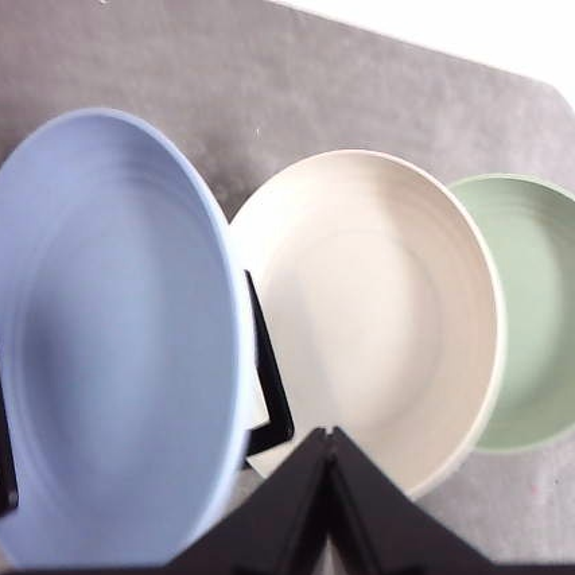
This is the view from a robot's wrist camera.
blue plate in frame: yes
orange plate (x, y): orange plate not found
